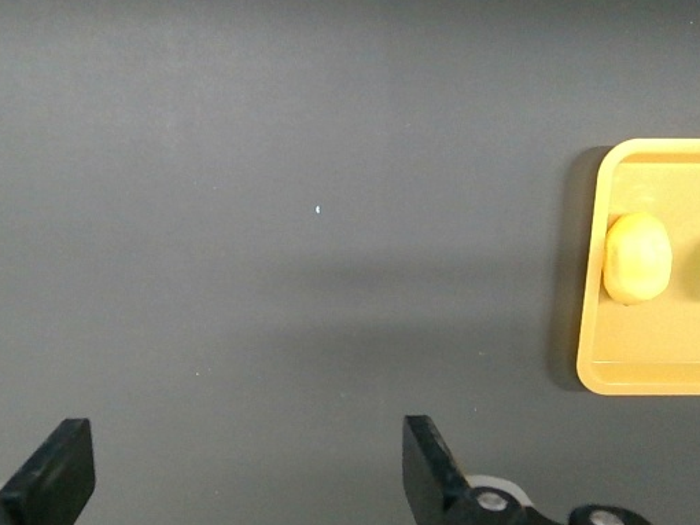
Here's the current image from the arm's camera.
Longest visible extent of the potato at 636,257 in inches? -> About 3.4 inches
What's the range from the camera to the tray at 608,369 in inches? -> About 22.4 inches
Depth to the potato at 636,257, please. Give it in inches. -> About 19.8 inches
